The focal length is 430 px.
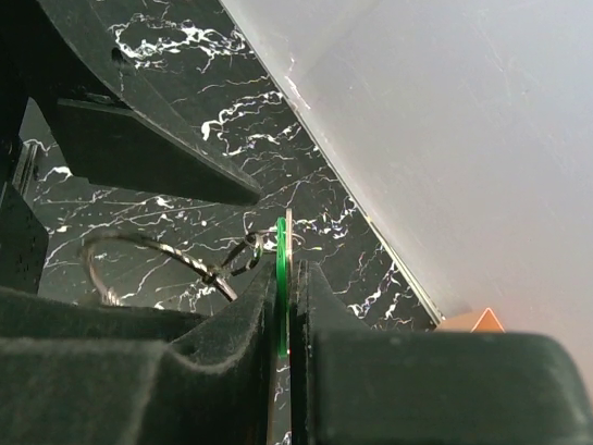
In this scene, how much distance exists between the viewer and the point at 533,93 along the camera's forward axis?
51.1cm

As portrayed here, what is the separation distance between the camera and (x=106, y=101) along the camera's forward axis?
133 mm

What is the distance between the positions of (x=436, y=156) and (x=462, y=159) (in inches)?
1.49

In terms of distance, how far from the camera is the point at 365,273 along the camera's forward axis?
0.65 m

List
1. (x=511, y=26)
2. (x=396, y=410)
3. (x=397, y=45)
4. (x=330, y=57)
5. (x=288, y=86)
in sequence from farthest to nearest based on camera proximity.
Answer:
(x=288, y=86), (x=330, y=57), (x=397, y=45), (x=511, y=26), (x=396, y=410)

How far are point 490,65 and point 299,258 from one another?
1.151ft

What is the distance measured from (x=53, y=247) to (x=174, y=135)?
0.34 meters

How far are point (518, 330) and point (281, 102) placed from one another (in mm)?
517

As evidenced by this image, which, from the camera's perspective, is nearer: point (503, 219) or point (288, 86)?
point (503, 219)

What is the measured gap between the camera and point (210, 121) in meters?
0.59

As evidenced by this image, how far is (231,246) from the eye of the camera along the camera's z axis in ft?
1.76

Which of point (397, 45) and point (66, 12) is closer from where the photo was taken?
point (66, 12)

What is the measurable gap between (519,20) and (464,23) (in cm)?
6.5

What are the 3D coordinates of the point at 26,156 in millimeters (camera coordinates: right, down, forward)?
(-101, -25, 162)

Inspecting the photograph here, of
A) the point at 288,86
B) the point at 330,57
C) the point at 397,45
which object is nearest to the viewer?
the point at 397,45

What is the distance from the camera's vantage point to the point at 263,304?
10.0cm

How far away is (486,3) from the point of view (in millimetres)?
504

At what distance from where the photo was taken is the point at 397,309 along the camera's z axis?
2.162 feet

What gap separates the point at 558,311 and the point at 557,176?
0.20m

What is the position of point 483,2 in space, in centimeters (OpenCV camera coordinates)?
(22.8, -26.7, 50.6)

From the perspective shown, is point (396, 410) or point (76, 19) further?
point (76, 19)

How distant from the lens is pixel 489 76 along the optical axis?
534 millimetres

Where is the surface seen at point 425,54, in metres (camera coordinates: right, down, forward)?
(0.176, -0.227, 0.570)
